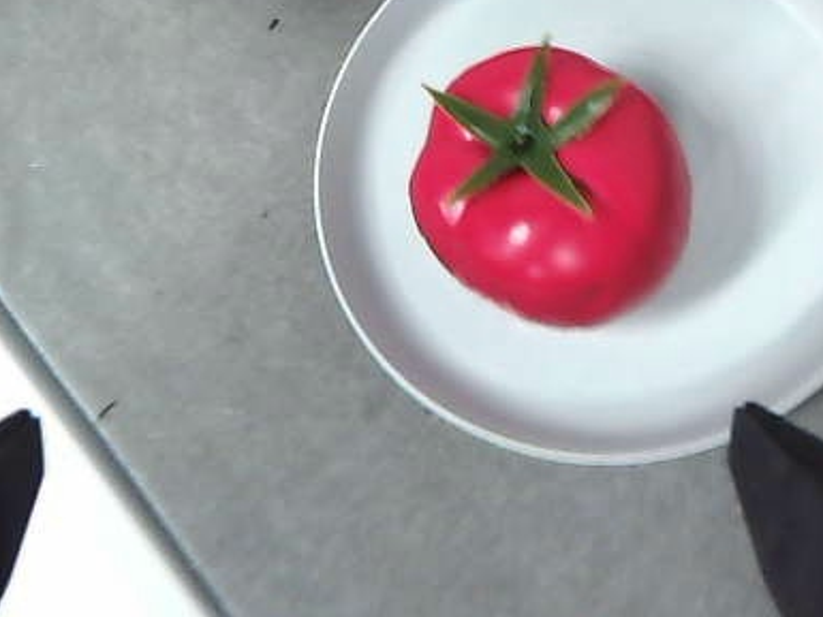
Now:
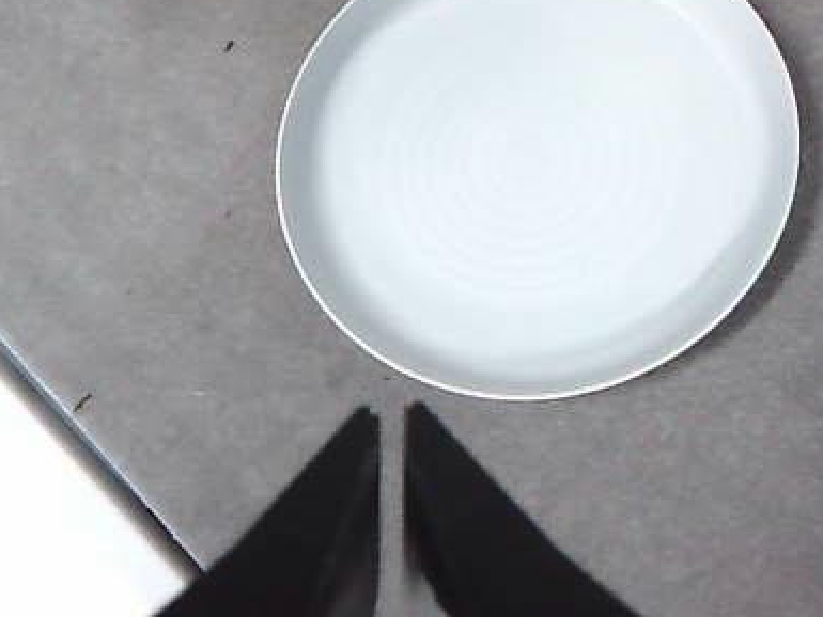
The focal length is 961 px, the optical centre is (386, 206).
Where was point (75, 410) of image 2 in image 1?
[100, 417]
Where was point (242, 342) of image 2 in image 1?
[274, 358]
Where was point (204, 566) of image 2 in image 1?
[225, 598]
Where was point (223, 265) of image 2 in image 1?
[257, 271]
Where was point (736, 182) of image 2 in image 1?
out of view
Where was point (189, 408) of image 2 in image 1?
[215, 426]
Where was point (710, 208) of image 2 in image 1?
[809, 242]
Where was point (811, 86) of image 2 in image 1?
out of view
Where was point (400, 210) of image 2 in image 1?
hidden
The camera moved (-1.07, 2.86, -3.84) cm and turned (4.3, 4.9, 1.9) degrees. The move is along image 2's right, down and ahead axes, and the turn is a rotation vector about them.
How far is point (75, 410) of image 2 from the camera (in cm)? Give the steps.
Same point in image 1: (100, 417)
Lens distortion: small
Without the rotation = (100, 417) rotated by (-4.3, -4.9, -1.9) degrees = (10, 513)
Disparity in y = 513 - 410 = 103 px
Pixels from centre = 513 - 206 = 307 px
Depth = (focal length × move down - pixels from centre × move ahead) / disparity = (961 × 2.86 - 307 × (-3.84)) / 103 = (2748.46 - (-1178.88)) / 103 = 3927.34 / 103 = 38.1 cm
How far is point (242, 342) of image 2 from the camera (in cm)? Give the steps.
Same point in image 1: (274, 358)
Lens distortion: small
Without the rotation = (274, 358) rotated by (-4.3, -4.9, -1.9) degrees = (194, 441)
Disparity in y = 441 - 342 = 99 px
Pixels from centre = 441 - 206 = 235 px
Depth = (focal length × move down - pixels from centre × move ahead) / disparity = (961 × 2.86 - 235 × (-3.84)) / 99 = (2748.46 - (-902.4)) / 99 = 3650.86 / 99 = 36.9 cm
